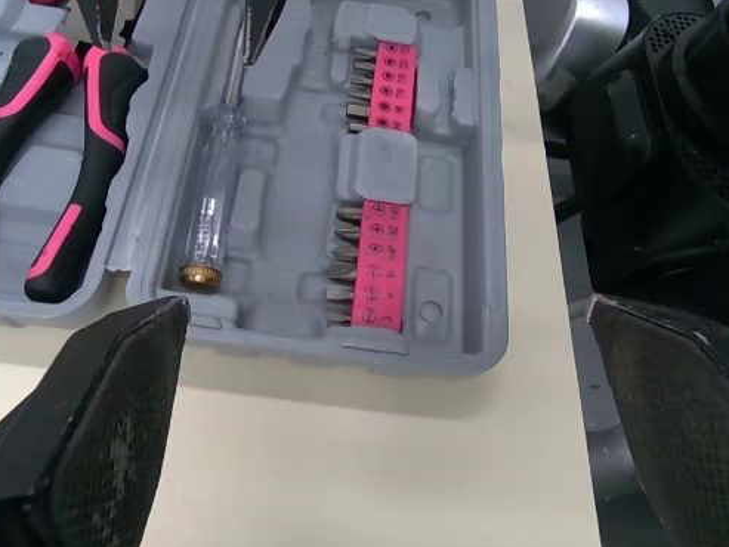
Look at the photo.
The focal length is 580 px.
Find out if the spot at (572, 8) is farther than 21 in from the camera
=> nope
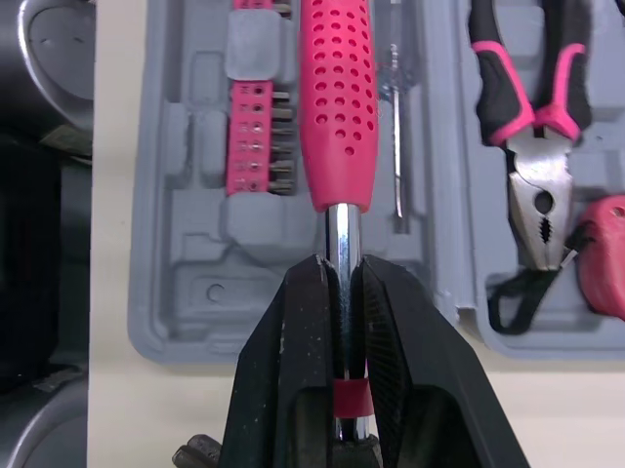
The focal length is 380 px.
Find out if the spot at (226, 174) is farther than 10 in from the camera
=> nope
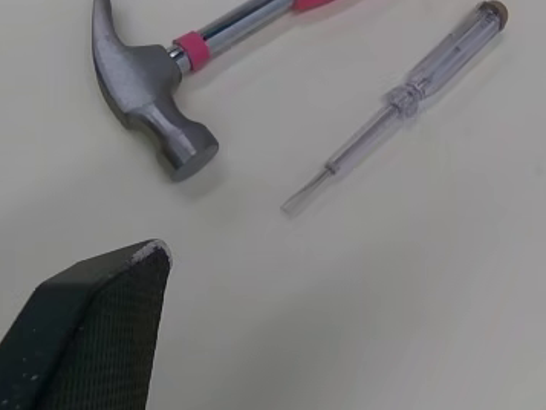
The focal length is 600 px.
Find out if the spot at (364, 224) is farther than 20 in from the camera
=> nope
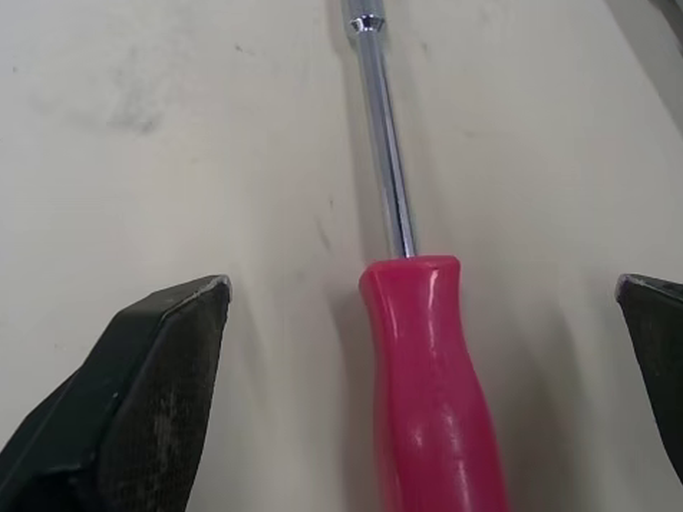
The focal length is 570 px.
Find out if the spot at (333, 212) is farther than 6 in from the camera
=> nope
